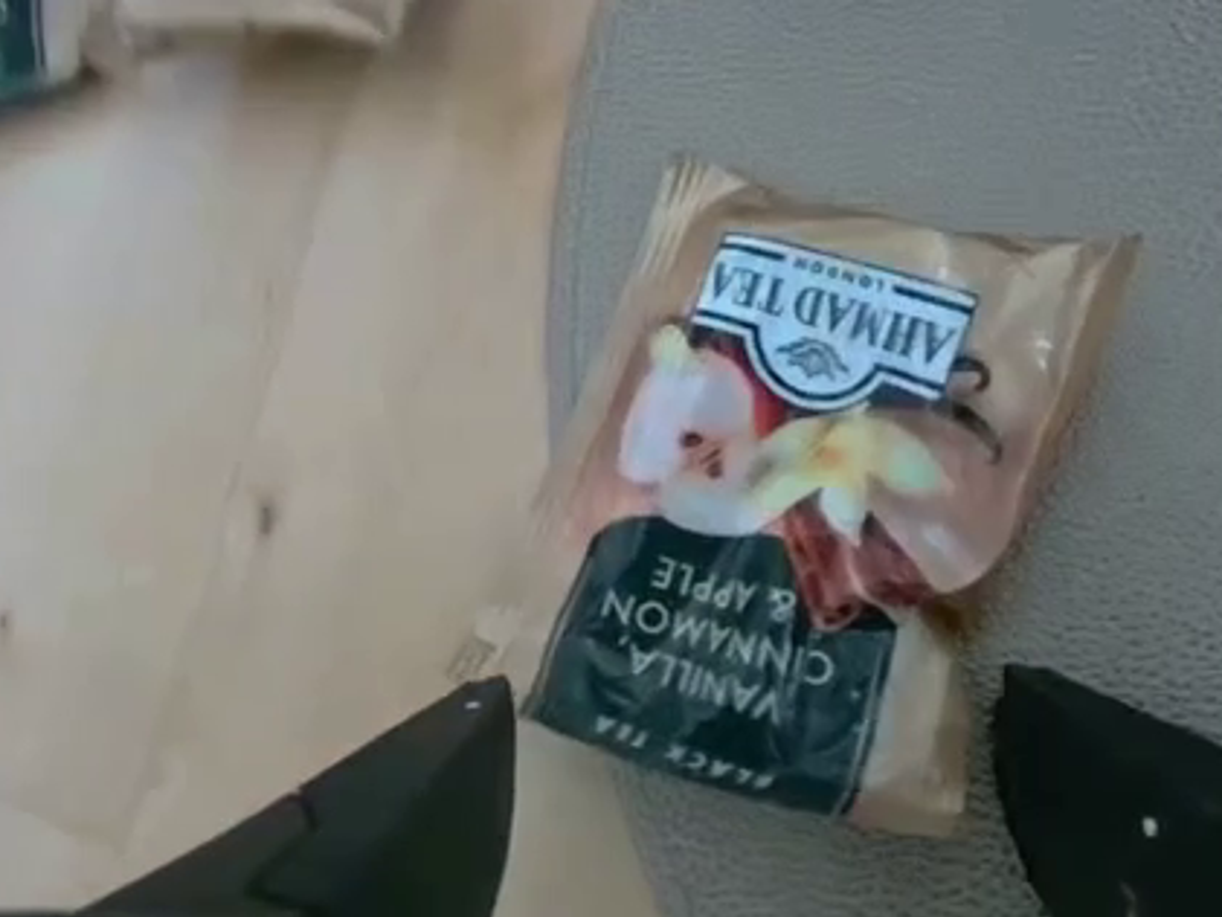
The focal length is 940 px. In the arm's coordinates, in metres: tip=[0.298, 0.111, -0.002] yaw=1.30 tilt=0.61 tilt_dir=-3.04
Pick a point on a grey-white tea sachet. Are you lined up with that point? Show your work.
Grey-white tea sachet: pixel (817, 477)
Going straight down, the gripper lands at: (750, 695)
Gap right in the picture ≈ 0.010 m
Gap up in the picture ≈ 0.021 m
Picture right, in the arm's axes = (cos(yaw), sin(yaw)) = (cos(1.30), sin(1.30)) = (0.267, 0.964)
Picture up, in the arm's axes = (-sin(yaw), cos(yaw)) = (-0.964, 0.267)
Move = gap right × picture right + gap up × picture up = 0.010 × (0.267, 0.964) + 0.021 × (-0.964, 0.267) = (-0.018, 0.015) m
Target = tip + move = (0.298, 0.111) + (-0.018, 0.015) = (0.280, 0.126) m
Distance to move = √((-0.018)² + 0.015²) = 0.023 m
Lined up (within 0.02 m)? 0.023 ≥ 0.02, so no
